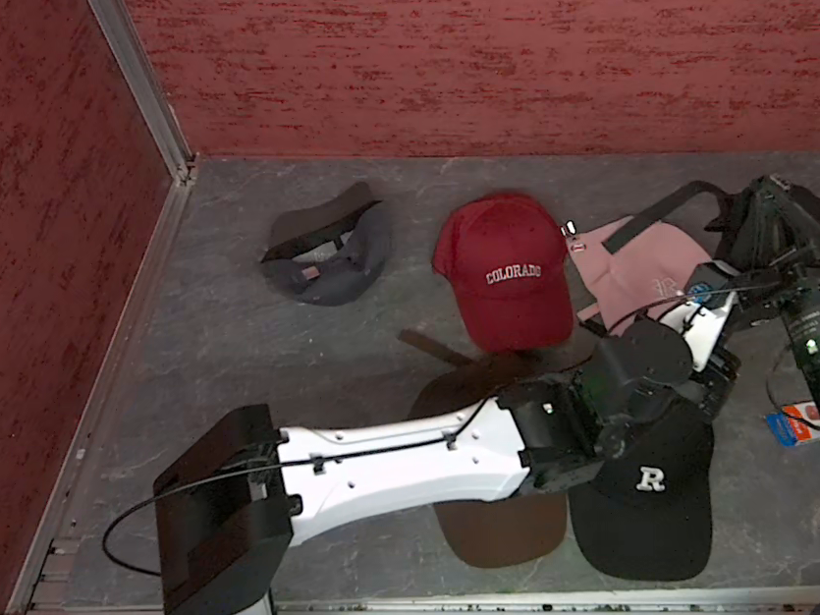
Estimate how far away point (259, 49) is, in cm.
109.6
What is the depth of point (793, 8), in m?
1.03
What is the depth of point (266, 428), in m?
0.46
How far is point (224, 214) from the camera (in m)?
1.16
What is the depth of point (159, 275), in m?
1.10
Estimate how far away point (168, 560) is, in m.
0.46
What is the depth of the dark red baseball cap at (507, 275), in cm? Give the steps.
Opposite edges: (443, 275), (571, 275)
Real span ≈ 19.0 cm
Span in the image = 571 − 443 = 128 px
Focal length ≈ 710 px
Distance from the camera = focal length × real span / span in the image = 710 × 19.0 / 128 = 105.4 cm
